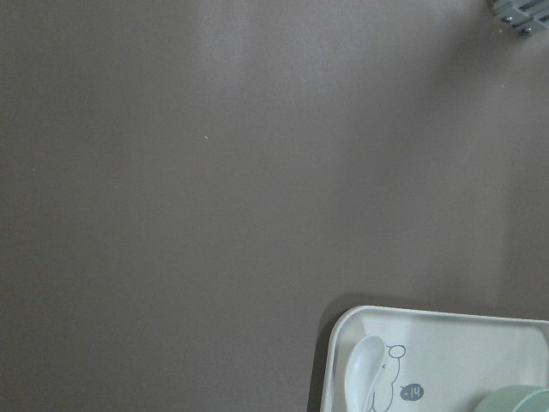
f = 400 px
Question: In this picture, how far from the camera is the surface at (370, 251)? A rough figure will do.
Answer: 36 centimeters

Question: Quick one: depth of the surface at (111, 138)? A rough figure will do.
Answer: 28 centimeters

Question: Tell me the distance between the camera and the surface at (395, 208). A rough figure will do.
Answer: 38 centimeters

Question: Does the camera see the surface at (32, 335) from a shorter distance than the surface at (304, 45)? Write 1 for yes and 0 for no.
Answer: 1

